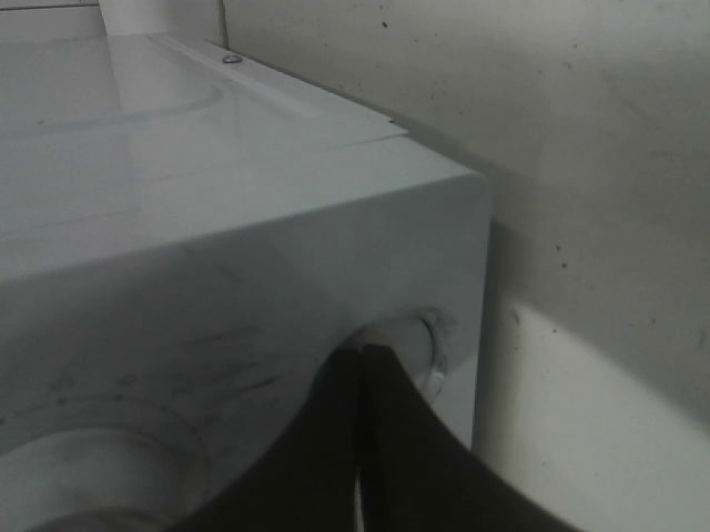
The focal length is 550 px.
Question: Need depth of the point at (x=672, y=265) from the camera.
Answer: 10.5 cm

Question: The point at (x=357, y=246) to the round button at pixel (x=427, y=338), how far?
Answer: 3.2 cm

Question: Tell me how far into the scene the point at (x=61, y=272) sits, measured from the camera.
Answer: 8.2 cm

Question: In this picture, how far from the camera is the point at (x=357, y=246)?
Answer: 10.6 cm

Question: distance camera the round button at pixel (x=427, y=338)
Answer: 12.5 cm

